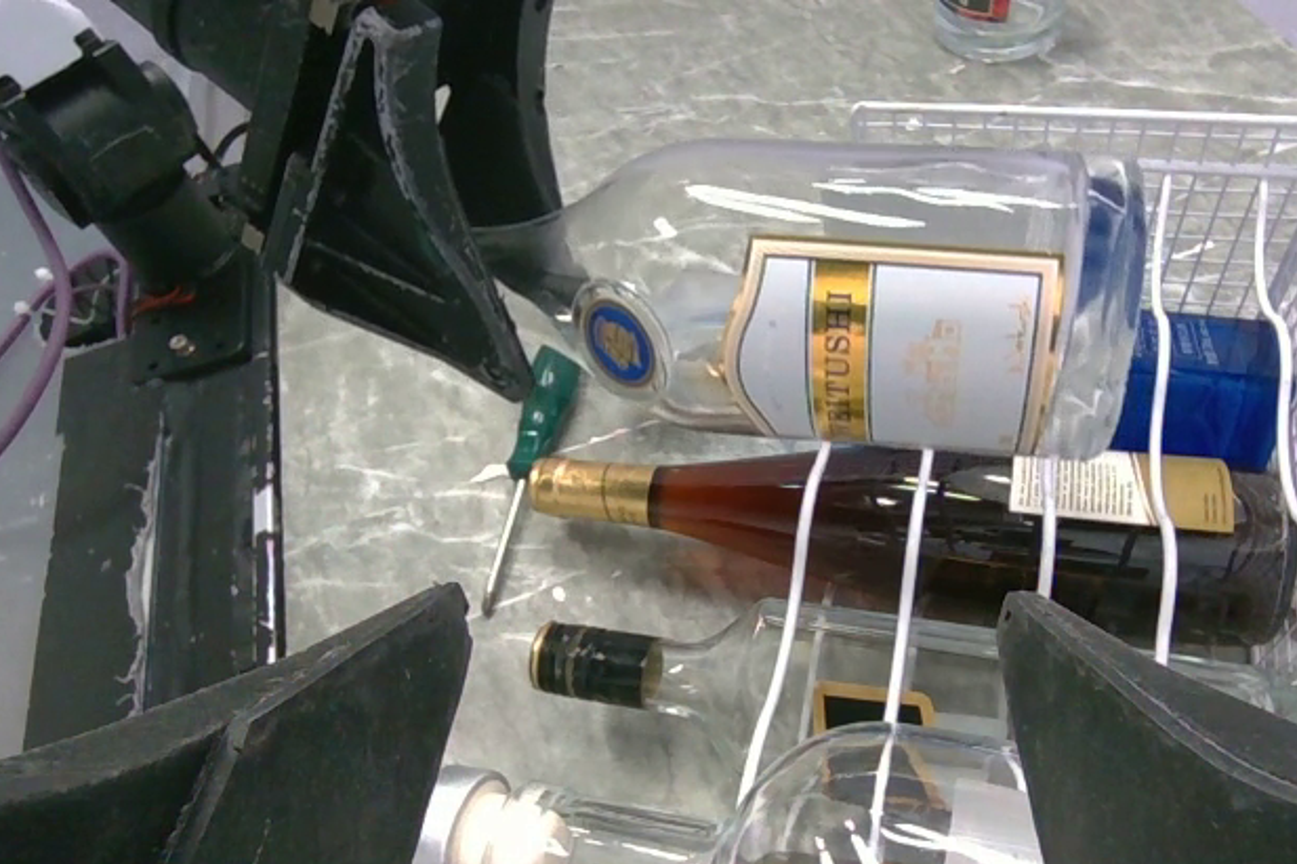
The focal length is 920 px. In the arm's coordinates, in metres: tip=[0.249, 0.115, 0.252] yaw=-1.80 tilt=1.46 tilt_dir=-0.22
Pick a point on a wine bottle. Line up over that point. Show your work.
Wine bottle: pixel (841, 293)
Where the gripper would land: (769, 766)
Gap right in the image ≈ 0.023 m
Gap up in the image ≈ 0.108 m
Image right, in the arm's axes = (cos(yaw), sin(yaw)) = (cos(-1.80), sin(-1.80)) = (-0.227, -0.974)
Image up, in the arm's axes = (-sin(yaw), cos(yaw)) = (0.974, -0.227)
Move = gap right * image right + gap up * image up = 0.023 * (-0.227, -0.974) + 0.108 * (0.974, -0.227) = (0.100, -0.047) m
New position = tip + move = (0.249, 0.115) + (0.100, -0.047) = (0.349, 0.068) m
Distance to move = sqrt(0.100^2 + (-0.047)^2) = 0.110 m
Lined up to begin with (within 0.02 m)? 0.110 >= 0.02, so no
